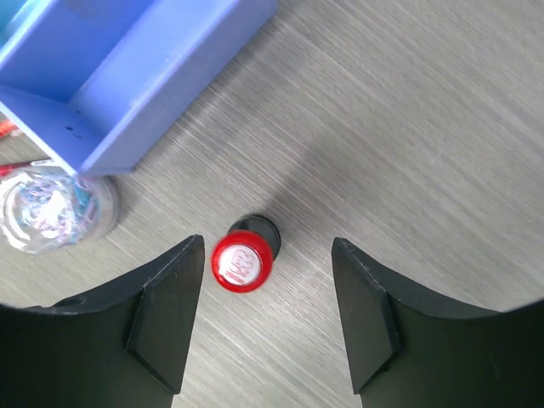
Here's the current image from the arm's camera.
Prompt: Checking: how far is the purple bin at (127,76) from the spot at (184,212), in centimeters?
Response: About 11.2 centimeters.

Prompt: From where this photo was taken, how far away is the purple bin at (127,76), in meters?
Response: About 0.251 meters.

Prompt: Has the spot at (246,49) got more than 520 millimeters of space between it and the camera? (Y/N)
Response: N.

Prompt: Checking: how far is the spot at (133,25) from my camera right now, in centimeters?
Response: About 24.6 centimeters.

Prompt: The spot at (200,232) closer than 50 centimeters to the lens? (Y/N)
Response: Y.

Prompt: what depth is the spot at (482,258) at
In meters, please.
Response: About 0.252 meters.

